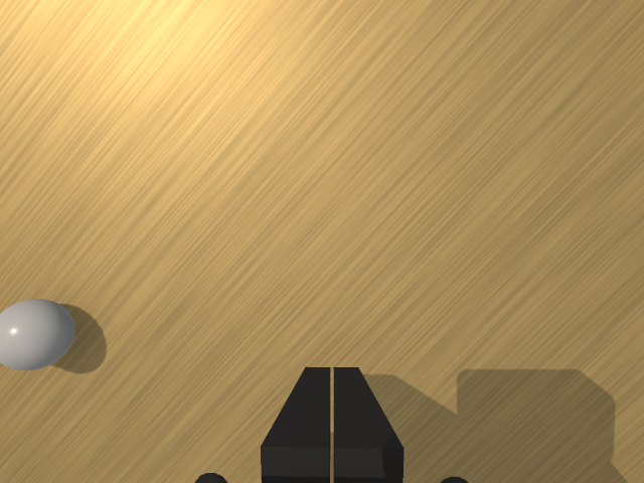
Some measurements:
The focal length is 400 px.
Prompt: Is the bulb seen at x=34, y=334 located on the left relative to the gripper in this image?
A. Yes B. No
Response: A

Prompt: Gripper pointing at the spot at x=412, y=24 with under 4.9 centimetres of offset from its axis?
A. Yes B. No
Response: B

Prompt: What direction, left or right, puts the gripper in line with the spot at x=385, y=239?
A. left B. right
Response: B

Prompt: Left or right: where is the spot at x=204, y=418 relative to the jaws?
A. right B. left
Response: B

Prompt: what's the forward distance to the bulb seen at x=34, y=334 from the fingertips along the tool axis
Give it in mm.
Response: 11 millimetres

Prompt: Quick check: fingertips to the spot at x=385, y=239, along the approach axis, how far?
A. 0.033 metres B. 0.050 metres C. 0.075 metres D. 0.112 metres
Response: A

